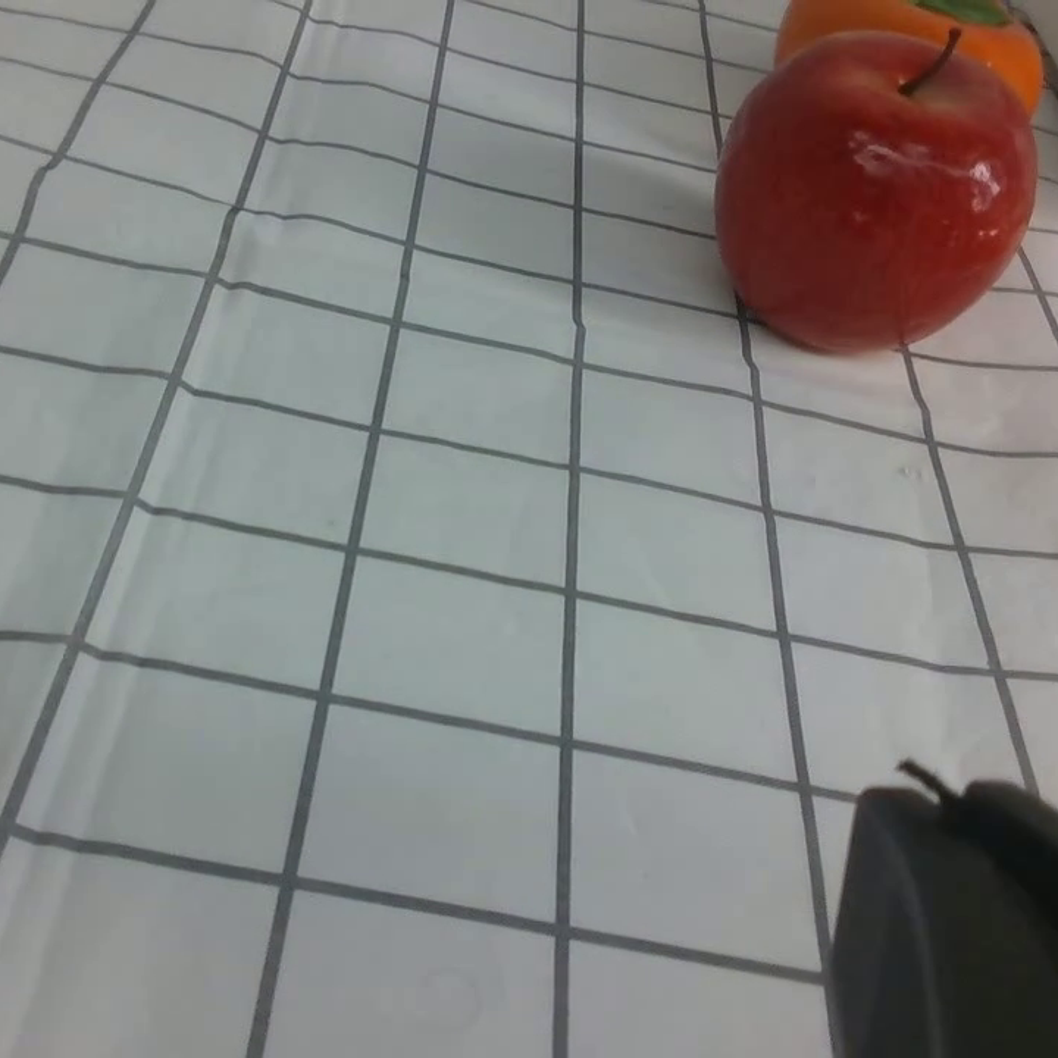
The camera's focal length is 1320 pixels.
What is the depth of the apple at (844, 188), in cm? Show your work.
True size ≈ 6.9 cm
Endpoints: (720, 157), (1022, 233)
Size in the image = sqrt((1022 - 720)^2 + (233 - 157)^2) = 311 px
Depth = focal length * true size / size in the image = 1320 * 6.9 / 311 = 29.3 cm
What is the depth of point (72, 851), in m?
0.204
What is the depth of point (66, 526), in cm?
24.9
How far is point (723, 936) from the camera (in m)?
0.220
